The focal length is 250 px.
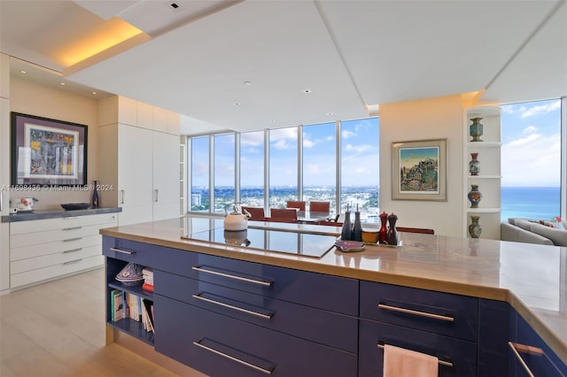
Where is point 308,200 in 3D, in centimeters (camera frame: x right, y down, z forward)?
(60, 28, 588)

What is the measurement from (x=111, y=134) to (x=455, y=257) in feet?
15.8

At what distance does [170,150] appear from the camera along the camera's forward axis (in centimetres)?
488

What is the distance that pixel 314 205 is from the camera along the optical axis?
521cm

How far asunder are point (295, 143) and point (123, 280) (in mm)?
4751

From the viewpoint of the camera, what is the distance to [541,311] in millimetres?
703

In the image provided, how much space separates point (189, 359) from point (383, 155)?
3.71 meters

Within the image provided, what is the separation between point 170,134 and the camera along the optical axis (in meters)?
4.87

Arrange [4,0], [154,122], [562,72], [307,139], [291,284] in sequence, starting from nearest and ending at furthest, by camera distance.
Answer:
[291,284]
[4,0]
[562,72]
[154,122]
[307,139]

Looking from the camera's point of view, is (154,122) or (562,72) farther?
(154,122)

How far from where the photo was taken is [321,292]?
1.09 metres

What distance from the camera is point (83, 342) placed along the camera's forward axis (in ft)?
6.64

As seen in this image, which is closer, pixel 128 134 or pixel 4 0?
pixel 4 0

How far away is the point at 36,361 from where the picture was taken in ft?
5.90

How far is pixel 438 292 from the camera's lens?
91 cm

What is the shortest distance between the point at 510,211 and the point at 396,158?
78.4 inches

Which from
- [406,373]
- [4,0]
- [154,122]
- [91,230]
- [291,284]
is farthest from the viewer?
[154,122]

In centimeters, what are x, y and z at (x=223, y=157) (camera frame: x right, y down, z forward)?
(-173, -88, 718)

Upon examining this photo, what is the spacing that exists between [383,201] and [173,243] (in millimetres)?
3438

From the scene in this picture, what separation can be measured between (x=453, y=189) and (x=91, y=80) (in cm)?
504

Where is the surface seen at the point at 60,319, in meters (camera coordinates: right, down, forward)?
(-2.11, 1.25, 2.36)

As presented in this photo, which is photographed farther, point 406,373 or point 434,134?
point 434,134

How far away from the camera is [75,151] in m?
3.96
